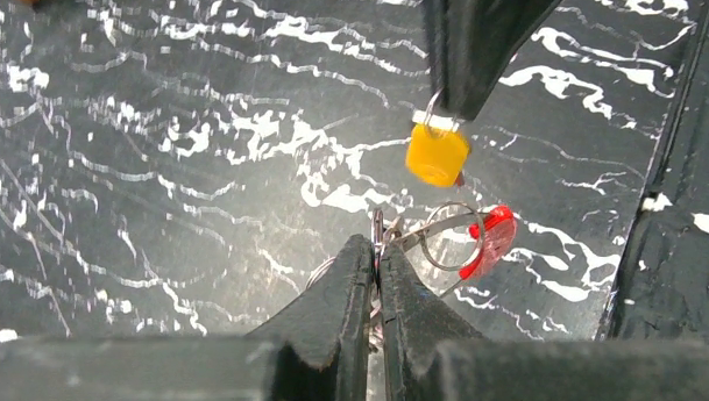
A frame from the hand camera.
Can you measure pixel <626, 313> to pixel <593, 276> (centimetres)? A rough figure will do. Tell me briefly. Measured point to point, pixel <626, 313> and pixel <593, 276> are 3 centimetres apart.
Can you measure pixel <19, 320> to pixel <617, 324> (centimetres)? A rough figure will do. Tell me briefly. Measured point to point, pixel <19, 320> and pixel <617, 324> are 40 centimetres apart.
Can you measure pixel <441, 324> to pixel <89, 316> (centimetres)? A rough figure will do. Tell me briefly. Measured point to point, pixel <441, 324> and pixel <89, 316> are 34 centimetres apart.
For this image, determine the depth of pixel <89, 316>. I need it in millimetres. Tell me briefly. In camera coordinates, pixel <89, 316> has a depth of 356 millimetres.
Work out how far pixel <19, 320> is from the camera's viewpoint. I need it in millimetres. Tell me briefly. In this image, the depth of pixel <19, 320> is roughly 364 millimetres.
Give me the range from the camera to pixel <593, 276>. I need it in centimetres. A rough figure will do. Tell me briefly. The camera is separated from pixel <593, 276> by 30 centimetres.
